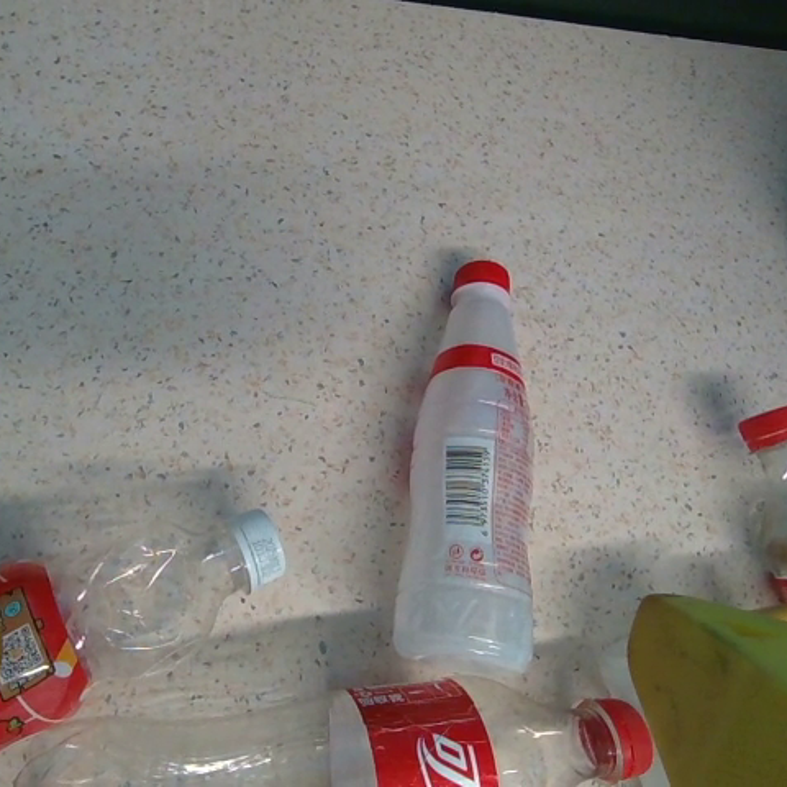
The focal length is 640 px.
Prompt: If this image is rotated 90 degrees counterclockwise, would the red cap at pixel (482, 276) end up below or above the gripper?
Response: Above.

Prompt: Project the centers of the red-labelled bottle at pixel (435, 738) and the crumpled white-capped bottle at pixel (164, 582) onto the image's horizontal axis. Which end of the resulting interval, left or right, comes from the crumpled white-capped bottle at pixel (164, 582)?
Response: Left.

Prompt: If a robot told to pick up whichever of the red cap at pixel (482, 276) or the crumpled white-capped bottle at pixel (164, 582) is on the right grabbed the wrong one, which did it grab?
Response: The crumpled white-capped bottle.

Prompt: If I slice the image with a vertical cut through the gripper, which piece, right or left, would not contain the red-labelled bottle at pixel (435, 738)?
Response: Left.

